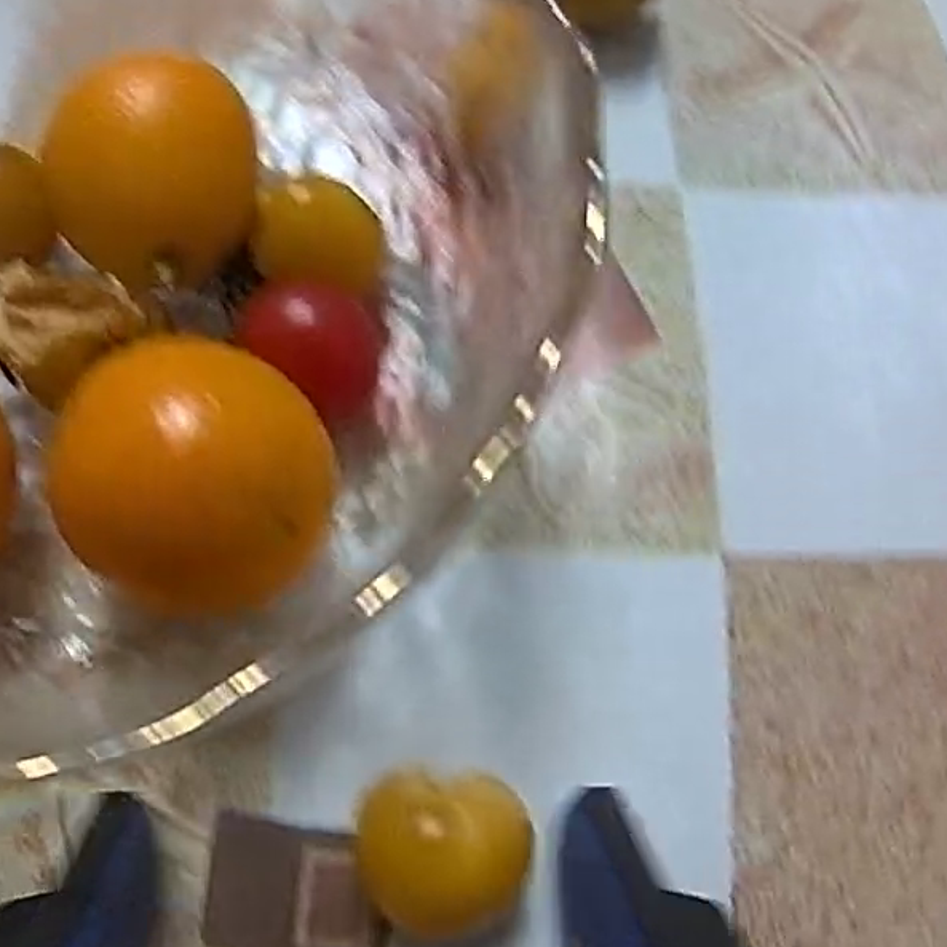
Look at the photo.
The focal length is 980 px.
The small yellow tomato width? Something like 2.1 centimeters.
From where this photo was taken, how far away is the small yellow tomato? I'd say 10.9 centimeters.
